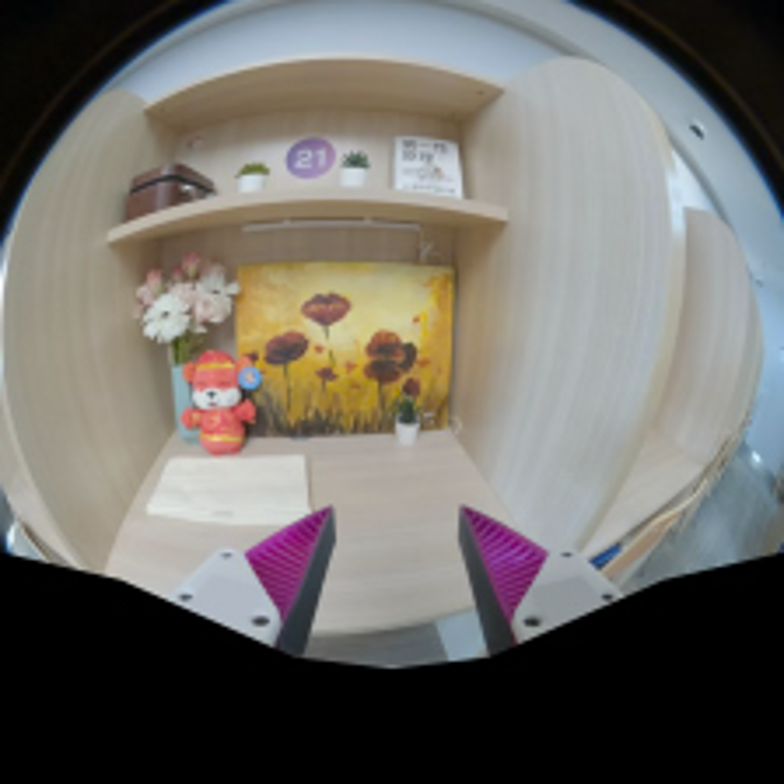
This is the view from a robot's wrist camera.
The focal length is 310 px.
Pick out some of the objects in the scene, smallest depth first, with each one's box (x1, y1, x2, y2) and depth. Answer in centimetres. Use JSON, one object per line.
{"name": "light wooden board", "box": [455, 60, 686, 546], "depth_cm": 33.9}
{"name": "small potted plant", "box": [238, 161, 270, 192], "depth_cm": 39.5}
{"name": "light wooden board", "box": [105, 430, 511, 634], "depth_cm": 41.2}
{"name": "light wooden board", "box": [108, 189, 508, 245], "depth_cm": 42.1}
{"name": "small potted plant", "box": [340, 150, 371, 189], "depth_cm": 42.2}
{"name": "pink and white flower bouquet", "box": [136, 252, 242, 364], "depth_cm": 47.5}
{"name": "purple round sign", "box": [287, 136, 336, 178], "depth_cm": 52.1}
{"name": "white calligraphy sign", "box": [392, 136, 462, 200], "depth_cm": 52.3}
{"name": "blue vase", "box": [172, 364, 200, 444], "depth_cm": 55.8}
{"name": "red plush toy", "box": [182, 350, 262, 455], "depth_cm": 57.6}
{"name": "poppy flower painting", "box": [234, 262, 455, 438], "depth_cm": 65.4}
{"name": "small potted plant", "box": [396, 378, 420, 444], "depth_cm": 68.3}

